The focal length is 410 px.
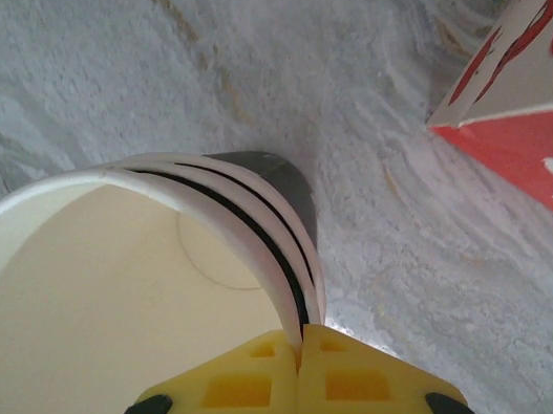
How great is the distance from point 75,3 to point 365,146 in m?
0.178

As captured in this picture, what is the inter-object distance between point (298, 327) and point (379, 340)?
17.2cm

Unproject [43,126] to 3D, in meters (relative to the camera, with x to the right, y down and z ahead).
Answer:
(-0.135, -0.047, 0.240)

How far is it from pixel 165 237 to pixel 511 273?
0.186 metres

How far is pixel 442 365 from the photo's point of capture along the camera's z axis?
0.236m

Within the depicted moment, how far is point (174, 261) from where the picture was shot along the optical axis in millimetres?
160

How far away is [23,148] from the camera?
0.800ft

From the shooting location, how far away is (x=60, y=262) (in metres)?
0.119

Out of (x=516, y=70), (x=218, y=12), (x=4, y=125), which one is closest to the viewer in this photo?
(x=516, y=70)

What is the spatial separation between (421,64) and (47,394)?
209mm

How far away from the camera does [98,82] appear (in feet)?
0.758

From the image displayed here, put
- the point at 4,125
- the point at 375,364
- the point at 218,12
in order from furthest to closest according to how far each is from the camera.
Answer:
the point at 4,125 > the point at 218,12 > the point at 375,364

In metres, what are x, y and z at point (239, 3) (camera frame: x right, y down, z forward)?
(-0.019, -0.108, 0.214)

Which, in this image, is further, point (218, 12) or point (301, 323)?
point (218, 12)

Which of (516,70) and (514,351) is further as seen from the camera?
(514,351)

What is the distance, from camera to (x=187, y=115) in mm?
228

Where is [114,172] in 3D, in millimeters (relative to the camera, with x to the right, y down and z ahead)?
(-33, -7, 84)

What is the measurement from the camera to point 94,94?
0.233 m

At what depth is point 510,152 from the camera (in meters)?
0.171

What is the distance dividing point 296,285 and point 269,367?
0.078 ft

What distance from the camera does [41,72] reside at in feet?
0.768

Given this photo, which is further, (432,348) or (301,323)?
(432,348)

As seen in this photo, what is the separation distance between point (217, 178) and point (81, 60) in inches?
7.00
